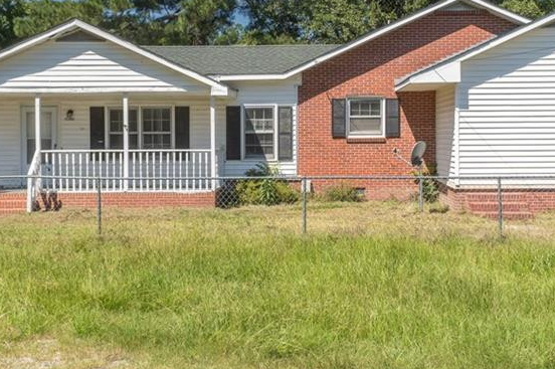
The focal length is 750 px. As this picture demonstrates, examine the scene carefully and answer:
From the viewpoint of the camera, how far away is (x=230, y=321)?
7.18m

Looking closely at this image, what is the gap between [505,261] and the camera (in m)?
9.08

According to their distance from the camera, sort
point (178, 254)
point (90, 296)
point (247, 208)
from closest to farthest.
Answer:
point (90, 296) < point (178, 254) < point (247, 208)

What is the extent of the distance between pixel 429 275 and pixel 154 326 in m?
3.17

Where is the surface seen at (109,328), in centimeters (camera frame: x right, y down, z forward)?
(-158, 135, 718)

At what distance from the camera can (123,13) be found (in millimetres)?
32755

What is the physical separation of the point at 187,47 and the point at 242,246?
14871 mm

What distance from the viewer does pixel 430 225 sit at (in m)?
13.5

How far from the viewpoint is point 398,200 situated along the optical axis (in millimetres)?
18815

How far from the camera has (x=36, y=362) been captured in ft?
21.4

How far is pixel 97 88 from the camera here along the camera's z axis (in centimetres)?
1824

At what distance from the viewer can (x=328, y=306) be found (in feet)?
24.5

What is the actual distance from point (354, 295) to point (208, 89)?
11.2m

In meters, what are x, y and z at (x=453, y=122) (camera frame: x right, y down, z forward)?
(4.02, -1.42, 16.77)

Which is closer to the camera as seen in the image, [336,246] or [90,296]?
[90,296]

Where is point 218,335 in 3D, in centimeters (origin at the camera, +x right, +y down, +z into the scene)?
(-53, 136, 685)

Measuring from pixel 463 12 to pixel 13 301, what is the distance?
15.2 metres

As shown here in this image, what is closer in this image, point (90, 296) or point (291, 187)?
point (90, 296)

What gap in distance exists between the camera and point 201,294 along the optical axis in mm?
8057

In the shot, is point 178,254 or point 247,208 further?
point 247,208

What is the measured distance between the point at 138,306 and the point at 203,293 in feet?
2.27

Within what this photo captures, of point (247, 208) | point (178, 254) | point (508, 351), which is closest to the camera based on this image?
point (508, 351)

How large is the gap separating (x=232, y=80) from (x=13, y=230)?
7.93 meters
